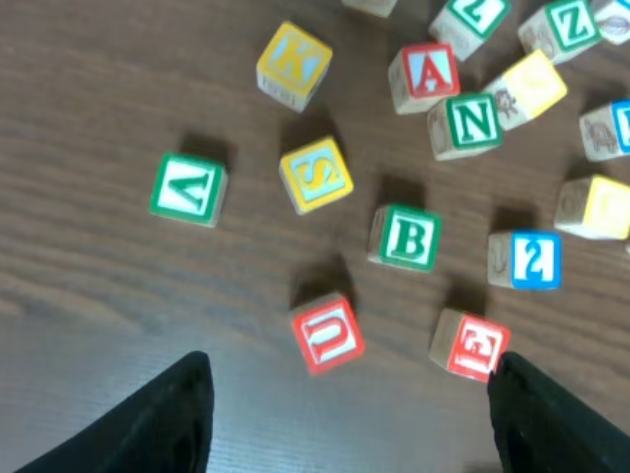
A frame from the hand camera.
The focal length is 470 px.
Query: In the left-right direction, how far is the red-lettered cube near (327, 334) from the fingers? Round it.
Result: Left by 1 centimetre
Query: What's the approach distance from the fingertips to the yellow cube near (596, 207)?
a. 17 centimetres
b. 9 centimetres
c. 4 centimetres
d. 34 centimetres
Result: a.
